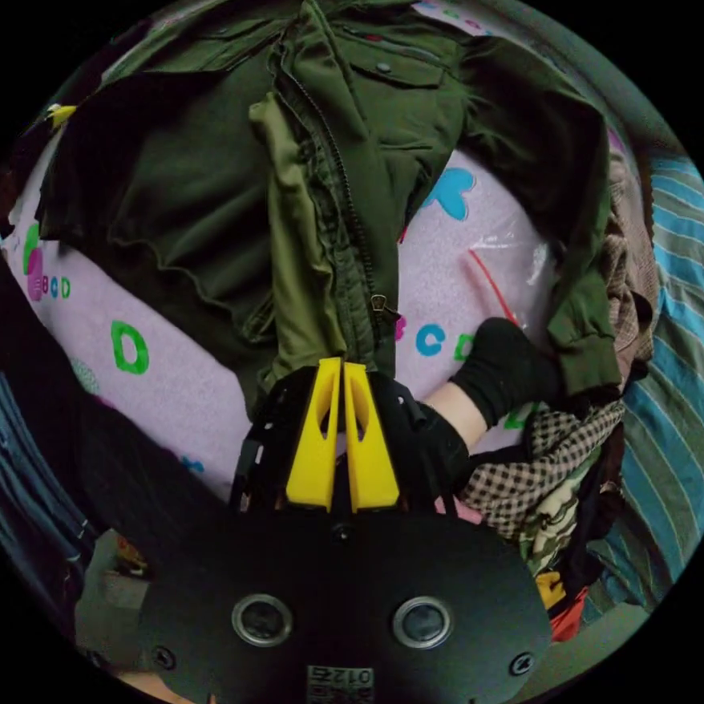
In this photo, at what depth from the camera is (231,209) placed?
0.583ft

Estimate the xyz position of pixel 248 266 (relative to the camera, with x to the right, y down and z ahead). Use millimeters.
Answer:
(-104, -86, 202)

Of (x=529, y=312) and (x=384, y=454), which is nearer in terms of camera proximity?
(x=384, y=454)

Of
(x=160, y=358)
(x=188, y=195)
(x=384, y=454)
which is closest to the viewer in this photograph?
(x=384, y=454)

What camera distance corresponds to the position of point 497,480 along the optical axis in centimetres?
29.0

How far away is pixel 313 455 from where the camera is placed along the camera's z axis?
0.221 feet

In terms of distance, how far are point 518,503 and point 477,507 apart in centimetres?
7.5

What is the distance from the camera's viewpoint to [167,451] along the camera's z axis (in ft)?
0.940

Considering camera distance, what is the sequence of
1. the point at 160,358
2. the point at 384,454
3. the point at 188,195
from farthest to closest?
1. the point at 160,358
2. the point at 188,195
3. the point at 384,454

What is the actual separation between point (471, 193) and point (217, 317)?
0.335 meters

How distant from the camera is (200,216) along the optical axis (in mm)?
178

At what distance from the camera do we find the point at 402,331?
0.264 metres

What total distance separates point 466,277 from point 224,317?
0.286m

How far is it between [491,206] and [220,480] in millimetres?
594

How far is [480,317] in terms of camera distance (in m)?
0.268

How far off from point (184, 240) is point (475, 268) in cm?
33.9

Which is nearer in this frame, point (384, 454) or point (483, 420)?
point (384, 454)

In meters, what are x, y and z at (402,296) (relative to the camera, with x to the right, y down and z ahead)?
(0.058, -0.064, 0.248)

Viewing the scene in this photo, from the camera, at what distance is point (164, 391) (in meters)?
0.253

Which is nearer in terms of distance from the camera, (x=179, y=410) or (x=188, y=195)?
(x=188, y=195)

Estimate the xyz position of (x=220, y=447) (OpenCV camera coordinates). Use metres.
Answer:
(-0.203, 0.146, 0.292)

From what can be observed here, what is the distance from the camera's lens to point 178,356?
9.46 inches

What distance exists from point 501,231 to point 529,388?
0.665 ft
